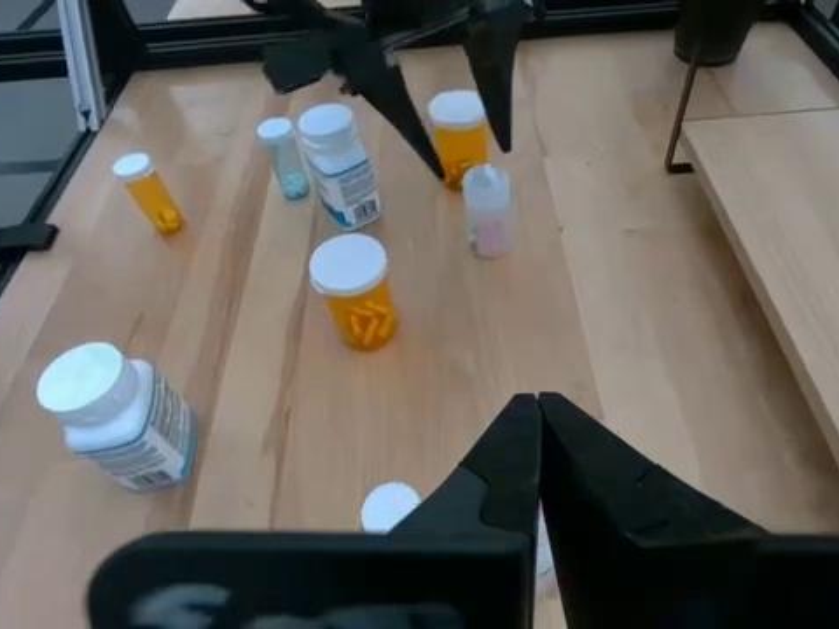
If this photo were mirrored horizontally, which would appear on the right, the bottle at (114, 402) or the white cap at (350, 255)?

The bottle.

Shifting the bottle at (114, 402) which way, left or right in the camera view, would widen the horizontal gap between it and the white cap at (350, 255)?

Left.

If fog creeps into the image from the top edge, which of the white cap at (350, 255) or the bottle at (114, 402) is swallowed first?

The white cap.

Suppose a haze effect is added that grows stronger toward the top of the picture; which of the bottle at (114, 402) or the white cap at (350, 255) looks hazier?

The white cap.

